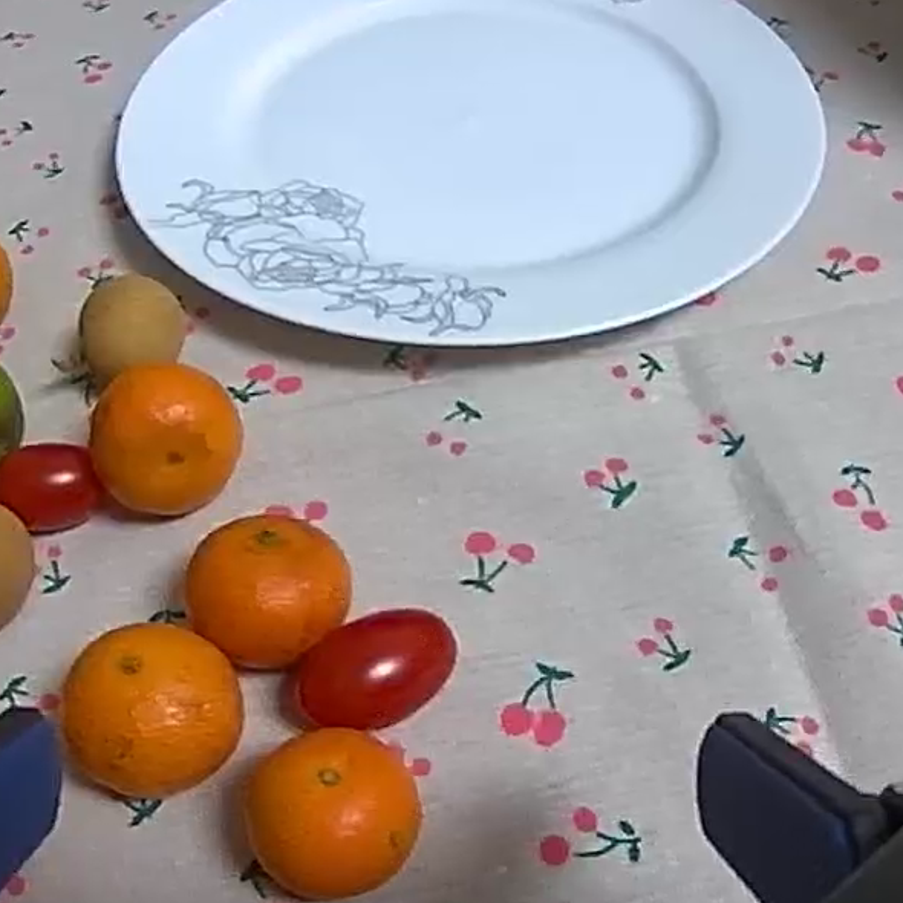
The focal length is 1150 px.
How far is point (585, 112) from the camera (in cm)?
32.3
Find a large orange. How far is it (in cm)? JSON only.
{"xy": [329, 807], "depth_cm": 18.1}
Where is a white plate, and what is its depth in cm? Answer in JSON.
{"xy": [449, 136], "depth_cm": 32.5}
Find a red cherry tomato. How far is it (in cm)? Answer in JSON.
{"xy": [380, 669], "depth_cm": 20.5}
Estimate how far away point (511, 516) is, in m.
0.242
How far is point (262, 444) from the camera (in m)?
0.260
